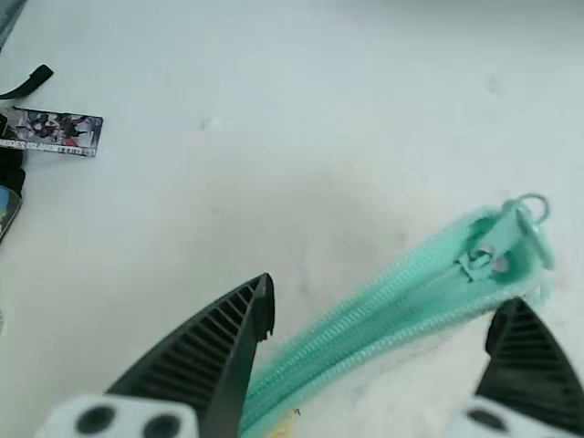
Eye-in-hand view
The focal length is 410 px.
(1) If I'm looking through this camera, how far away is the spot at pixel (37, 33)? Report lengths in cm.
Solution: 56.4
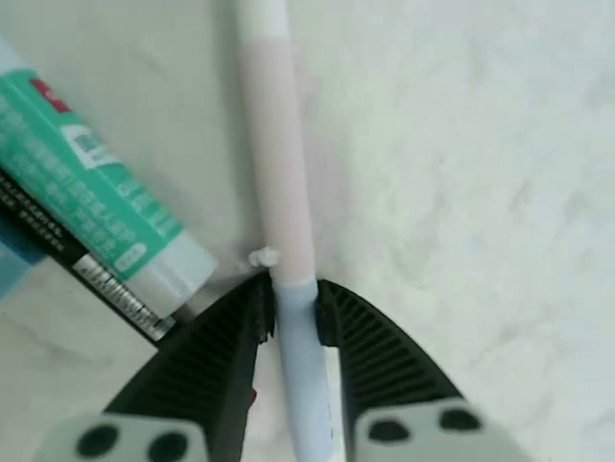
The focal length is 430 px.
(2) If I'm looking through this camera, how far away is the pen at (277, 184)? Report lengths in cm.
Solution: 11.9
